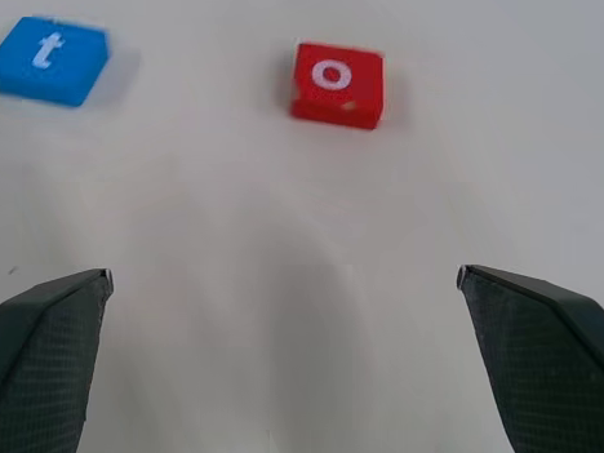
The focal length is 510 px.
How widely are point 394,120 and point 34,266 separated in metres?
0.122

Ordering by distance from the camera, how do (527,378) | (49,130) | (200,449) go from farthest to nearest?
(49,130) > (200,449) > (527,378)

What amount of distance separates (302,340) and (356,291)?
0.021 m

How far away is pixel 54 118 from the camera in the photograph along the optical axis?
0.520 feet

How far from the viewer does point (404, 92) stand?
7.27 inches

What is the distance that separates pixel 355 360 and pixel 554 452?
0.198 ft

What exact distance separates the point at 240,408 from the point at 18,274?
0.225 feet

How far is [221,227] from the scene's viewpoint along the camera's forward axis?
0.480 ft

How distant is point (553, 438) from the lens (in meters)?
0.075

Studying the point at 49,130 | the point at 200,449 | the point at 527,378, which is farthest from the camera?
the point at 49,130

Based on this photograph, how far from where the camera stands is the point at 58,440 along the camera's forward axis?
0.073 meters

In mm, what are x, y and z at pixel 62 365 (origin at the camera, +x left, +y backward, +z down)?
(37, -76, 22)

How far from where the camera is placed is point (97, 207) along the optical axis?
144 mm

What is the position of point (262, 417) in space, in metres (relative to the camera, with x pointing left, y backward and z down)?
(0.010, -0.121, 0.046)

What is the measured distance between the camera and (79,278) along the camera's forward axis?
0.090 metres

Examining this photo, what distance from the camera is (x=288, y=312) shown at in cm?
13.6

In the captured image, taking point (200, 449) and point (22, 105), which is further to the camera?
point (22, 105)

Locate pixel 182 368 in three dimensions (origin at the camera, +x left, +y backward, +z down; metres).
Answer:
(0.030, -0.123, 0.035)

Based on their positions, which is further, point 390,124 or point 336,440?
point 390,124

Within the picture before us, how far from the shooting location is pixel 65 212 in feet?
0.465

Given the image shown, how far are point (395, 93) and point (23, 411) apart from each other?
156 millimetres

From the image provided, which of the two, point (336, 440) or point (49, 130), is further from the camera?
point (49, 130)

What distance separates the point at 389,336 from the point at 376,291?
0.044ft
